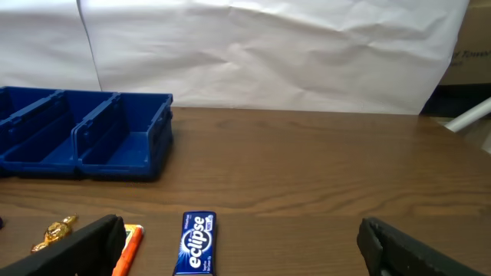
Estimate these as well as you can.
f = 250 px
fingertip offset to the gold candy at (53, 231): left: 8in, down: 6in and forward: 5in
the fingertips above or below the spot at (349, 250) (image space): above
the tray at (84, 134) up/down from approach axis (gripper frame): down: 3in
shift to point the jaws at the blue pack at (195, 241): left: 2in and down: 6in
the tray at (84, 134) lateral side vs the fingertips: left
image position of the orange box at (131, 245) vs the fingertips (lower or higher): lower
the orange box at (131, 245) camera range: 4in
